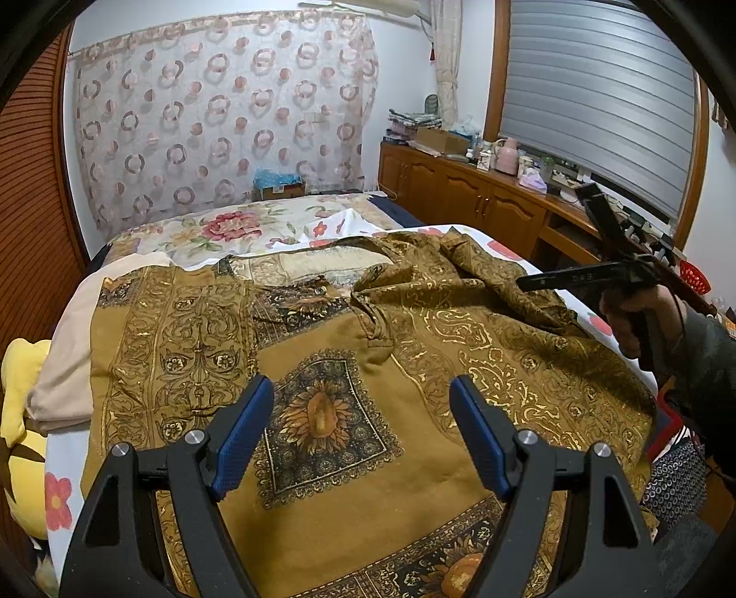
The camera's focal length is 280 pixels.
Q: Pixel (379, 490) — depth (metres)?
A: 0.145 metres.
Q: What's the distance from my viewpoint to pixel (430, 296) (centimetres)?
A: 28.6 centimetres.
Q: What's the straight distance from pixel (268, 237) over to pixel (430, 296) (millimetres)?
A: 880 millimetres.
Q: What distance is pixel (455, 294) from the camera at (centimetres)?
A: 29.4 centimetres.
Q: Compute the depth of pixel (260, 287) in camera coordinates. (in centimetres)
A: 28.3 centimetres.
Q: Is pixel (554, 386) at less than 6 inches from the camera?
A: No.
